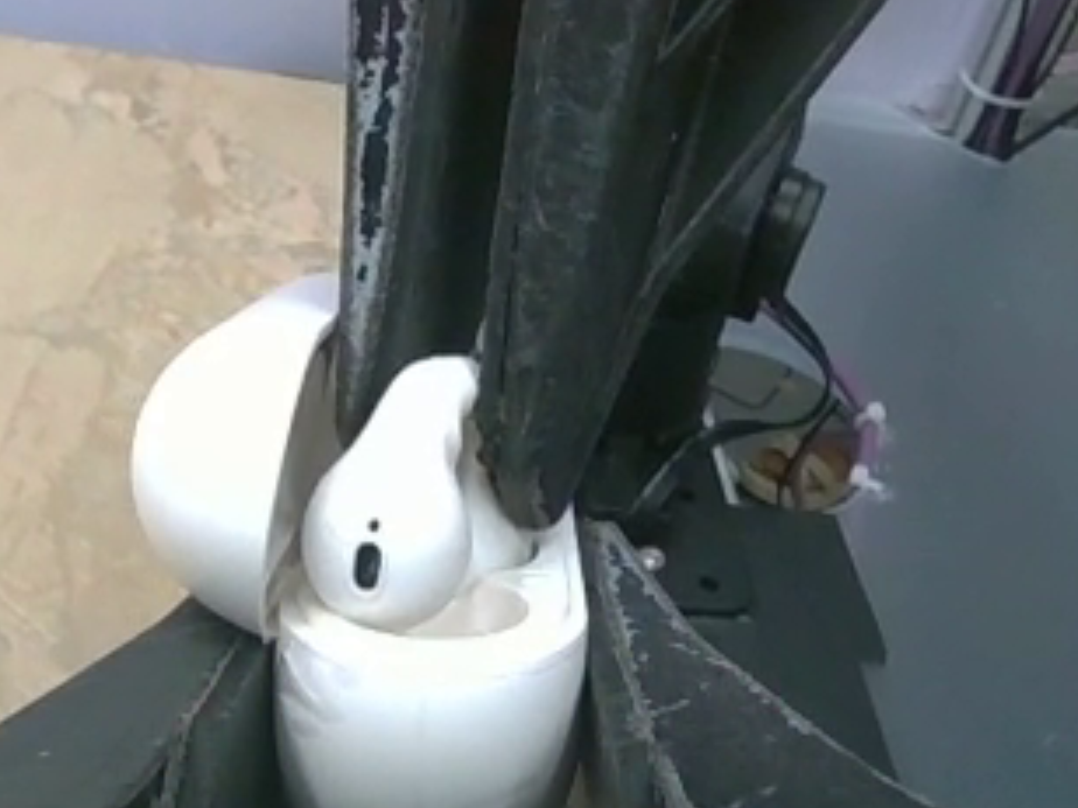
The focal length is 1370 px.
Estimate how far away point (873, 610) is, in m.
0.451
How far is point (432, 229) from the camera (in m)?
0.111
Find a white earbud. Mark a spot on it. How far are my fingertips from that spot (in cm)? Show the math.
Where the fingertips would meet: pixel (447, 558), depth ≈ 14.8 cm
White earbud: pixel (386, 540), depth ≈ 10.3 cm
Ahead = object depth − fingertip depth = 10.3 − 14.8 = -4.5 cm
Right of the fingertips ≈ -0.2 cm
Down from the fingertips ≈ -0.9 cm
Distance = √(ahead² + right² + down²) = √((-4.5)² + (-0.2)² + (-0.9)²) = 4.6 cm
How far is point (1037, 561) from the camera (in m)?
0.487
